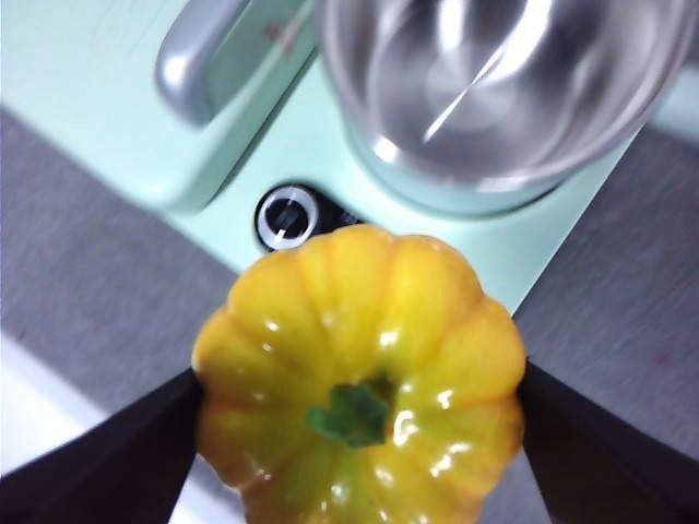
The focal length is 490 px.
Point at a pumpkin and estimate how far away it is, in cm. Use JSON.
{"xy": [360, 377], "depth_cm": 10.4}
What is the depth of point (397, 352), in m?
0.10
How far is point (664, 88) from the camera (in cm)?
19.6
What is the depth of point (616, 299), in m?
0.33
